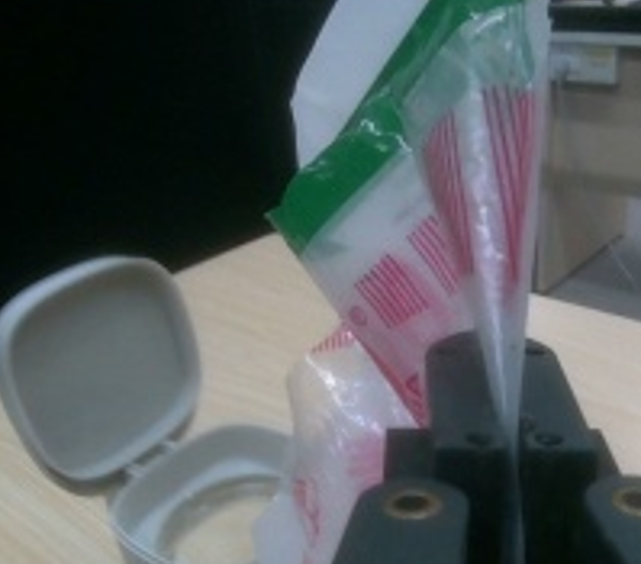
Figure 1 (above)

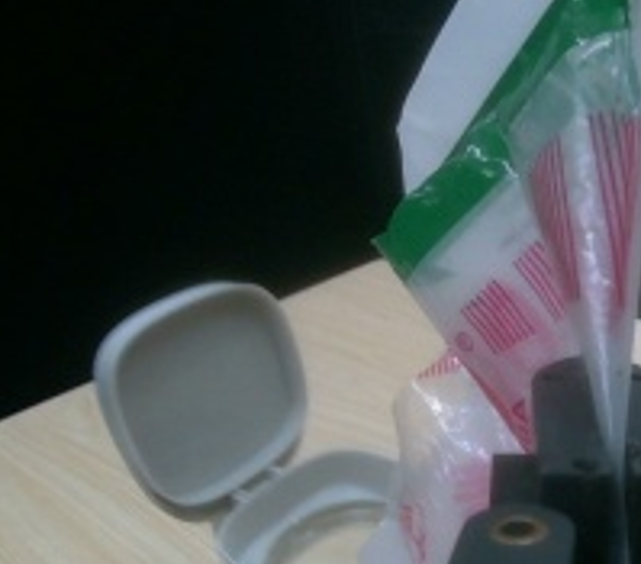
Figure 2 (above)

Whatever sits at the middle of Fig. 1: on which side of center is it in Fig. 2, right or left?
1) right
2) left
1
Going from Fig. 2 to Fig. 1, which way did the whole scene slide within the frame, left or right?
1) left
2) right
1
